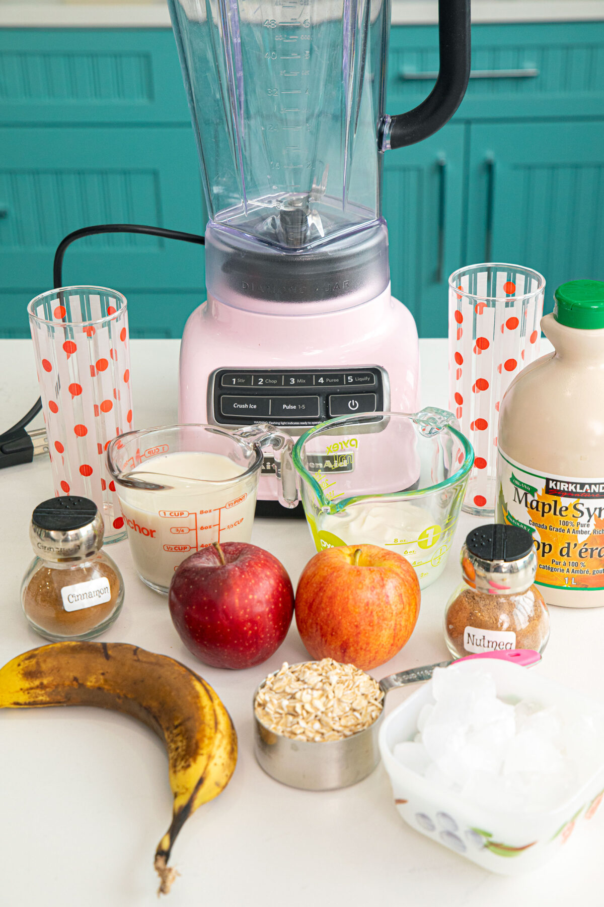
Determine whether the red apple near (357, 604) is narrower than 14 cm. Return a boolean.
true
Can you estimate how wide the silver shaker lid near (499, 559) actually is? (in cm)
approximately 4.5 cm
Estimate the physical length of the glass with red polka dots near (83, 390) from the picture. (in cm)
approximately 18.7 cm
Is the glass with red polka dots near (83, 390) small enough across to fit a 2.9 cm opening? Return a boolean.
false
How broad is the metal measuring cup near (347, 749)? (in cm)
approximately 7.7 cm
